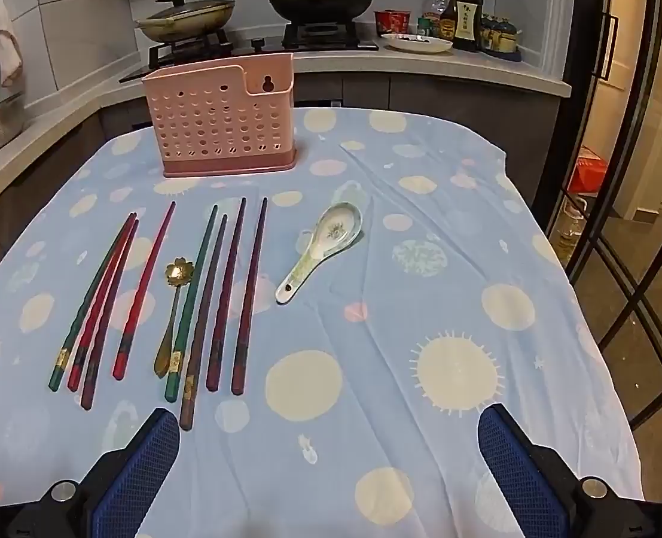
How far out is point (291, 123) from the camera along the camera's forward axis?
445 millimetres

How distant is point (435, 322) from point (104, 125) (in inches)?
41.68

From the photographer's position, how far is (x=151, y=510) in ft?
0.557

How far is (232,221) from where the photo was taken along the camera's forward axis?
14.98 inches

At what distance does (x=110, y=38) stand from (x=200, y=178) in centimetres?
112.3

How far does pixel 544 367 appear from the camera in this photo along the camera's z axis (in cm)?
24.4

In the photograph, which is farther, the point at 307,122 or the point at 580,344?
the point at 307,122

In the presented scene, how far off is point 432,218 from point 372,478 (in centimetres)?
27.0

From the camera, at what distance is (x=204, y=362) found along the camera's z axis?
0.829ft

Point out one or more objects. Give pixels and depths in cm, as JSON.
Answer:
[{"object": "pink perforated utensil holder", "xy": [226, 116], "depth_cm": 41.4}, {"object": "gold flower-headed spoon", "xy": [172, 307], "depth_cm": 29.2}, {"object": "white ceramic spoon", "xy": [322, 248], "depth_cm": 34.2}]

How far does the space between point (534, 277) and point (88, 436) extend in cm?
40.0

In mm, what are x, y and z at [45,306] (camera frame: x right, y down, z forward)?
(-291, 29, 296)

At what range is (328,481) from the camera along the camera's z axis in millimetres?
190

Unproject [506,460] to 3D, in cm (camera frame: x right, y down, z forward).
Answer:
(5.0, 5.2, 8.6)

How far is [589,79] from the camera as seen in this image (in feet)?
2.614

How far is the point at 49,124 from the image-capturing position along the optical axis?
2.212 ft

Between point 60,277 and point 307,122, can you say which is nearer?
point 60,277

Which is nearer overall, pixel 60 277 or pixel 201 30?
pixel 60 277
